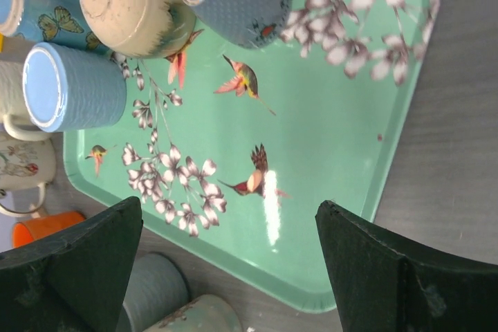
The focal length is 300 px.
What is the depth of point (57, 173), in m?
0.525
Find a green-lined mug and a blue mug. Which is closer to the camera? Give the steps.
Green-lined mug: at (4, 164), depth ≈ 45.5 cm
Blue mug: at (73, 83), depth ≈ 32.7 cm
Depths: 32.7 < 45.5
Closer: blue mug
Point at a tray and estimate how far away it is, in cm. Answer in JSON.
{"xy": [324, 143], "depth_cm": 26.2}
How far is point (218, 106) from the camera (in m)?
0.316
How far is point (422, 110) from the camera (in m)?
0.222
